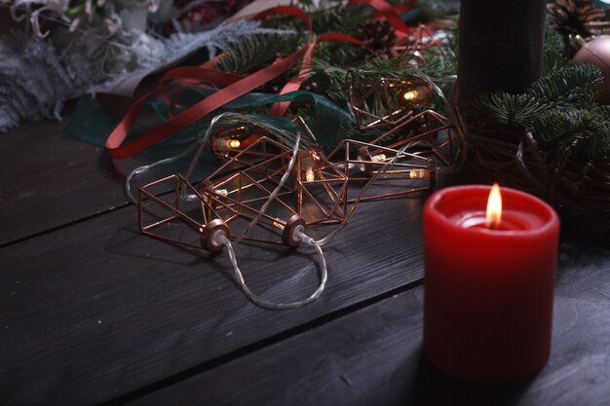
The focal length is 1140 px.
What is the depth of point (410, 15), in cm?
112.8
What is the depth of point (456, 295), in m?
0.578
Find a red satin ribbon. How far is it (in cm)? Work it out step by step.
Pixel: (222, 82)
Opposite edges: (105, 143), (389, 6)
Apparent span = √((389 - 105)² + (143 - 6)²) = 315 px
True span ≈ 24.4 cm
Depth = focal length × true span / apparent span = 1140 × 24.4 / 315 = 88.3 cm
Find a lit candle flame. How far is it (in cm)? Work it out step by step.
Pixel: (494, 207)
Opposite edges: (491, 229), (496, 183)
Apparent span = √((496 - 491)² + (229 - 183)²) = 46 px
True span ≈ 2.3 cm
Depth = focal length × true span / apparent span = 1140 × 2.3 / 46 = 57.0 cm
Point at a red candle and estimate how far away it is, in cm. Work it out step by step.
Pixel: (488, 283)
Opposite edges: (488, 186), (488, 381)
Apparent span = 381 - 186 = 195 px
True span ≈ 9.9 cm
Depth = focal length × true span / apparent span = 1140 × 9.9 / 195 = 57.9 cm
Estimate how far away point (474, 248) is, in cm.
56.4
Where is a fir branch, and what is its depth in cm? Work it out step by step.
Pixel: (257, 52)
Opposite edges: (214, 66), (301, 38)
Apparent span = √((301 - 214)² + (66 - 38)²) = 91 px
True span ≈ 7.7 cm
Depth = focal length × true span / apparent span = 1140 × 7.7 / 91 = 96.5 cm
